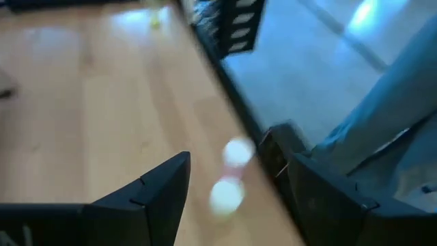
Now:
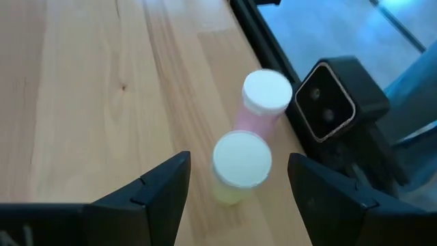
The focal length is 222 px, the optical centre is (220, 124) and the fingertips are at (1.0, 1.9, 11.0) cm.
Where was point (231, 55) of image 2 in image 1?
[217, 117]
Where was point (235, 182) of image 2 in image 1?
[224, 211]
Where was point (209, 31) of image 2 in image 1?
[202, 97]
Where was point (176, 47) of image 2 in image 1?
[178, 112]
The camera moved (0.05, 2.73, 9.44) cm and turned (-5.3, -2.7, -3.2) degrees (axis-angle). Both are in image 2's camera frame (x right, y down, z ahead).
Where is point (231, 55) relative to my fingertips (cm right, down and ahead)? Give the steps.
Match in image 1: (217, 117)
Lens distortion: small
Corrected for the turn = (217, 117) rotated by (5.3, 2.7, 3.2) degrees = (228, 96)
Disparity in y = 96 - 55 = 41 px
Pixels from centre = 96 - 124 = -28 px
Depth = (focal length * move down - pixels from centre * move ahead) / disparity = (222 * 2.73 - (-28) * 9.44) / 41 = (606.06 - (-264.32)) / 41 = 870.38 / 41 = 21.2 cm
Right of the camera = (x - centre x) * depth / focal length = (231 - 220) * 21.2 / 222 = 1.1 cm
Down from the camera = (y - centre y) * depth / focal length = (55 - 124) * 21.2 / 222 = -6.6 cm
Offset = (right, down, depth) - fingertips = (1.1, -6.6, 21.2) - (1.0, 1.9, 11.0) = (0.1, -8.5, 10.2) cm
Between the fingers? no
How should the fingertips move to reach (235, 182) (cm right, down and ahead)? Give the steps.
Match in image 1: (224, 211)
Lens distortion: small
Corrected for the turn = (224, 211) rotated by (5.3, 2.7, 3.2) degrees = (230, 189)
Disparity in y = 189 - 182 = 7 px, too small to triangulate
Depth by eye: about 9.3 cm
Right of the camera = (x - centre x) * depth / focal length = (235 - 220) * 9.3 / 222 = 0.6 cm
Down from the camera = (y - centre y) * depth / focal length = (182 - 124) * 9.3 / 222 = 2.4 cm
Offset = (right, down, depth) - fingertips = (0.6, 2.4, 9.3) - (1.0, 1.9, 11.0) = (-0.4, 0.5, -1.7) cm
Between the fingers? yes
